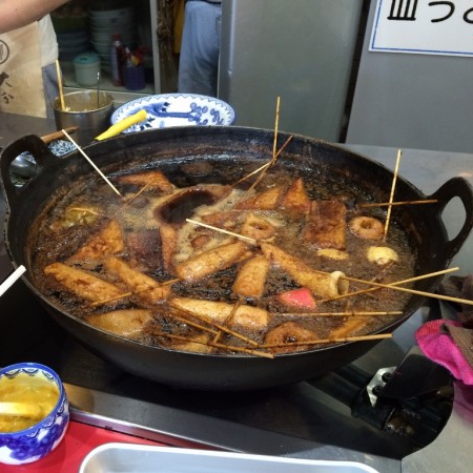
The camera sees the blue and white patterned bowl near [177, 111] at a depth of 4.0 feet.
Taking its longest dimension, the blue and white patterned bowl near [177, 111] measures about 0.7 feet.
